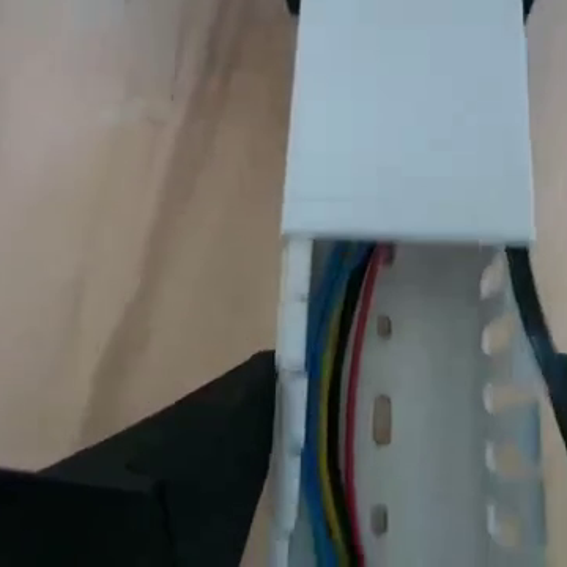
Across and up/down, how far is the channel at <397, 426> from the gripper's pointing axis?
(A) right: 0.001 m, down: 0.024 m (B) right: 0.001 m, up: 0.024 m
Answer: A
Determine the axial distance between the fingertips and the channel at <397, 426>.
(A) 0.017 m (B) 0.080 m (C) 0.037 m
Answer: A
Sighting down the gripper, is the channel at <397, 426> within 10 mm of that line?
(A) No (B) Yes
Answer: A
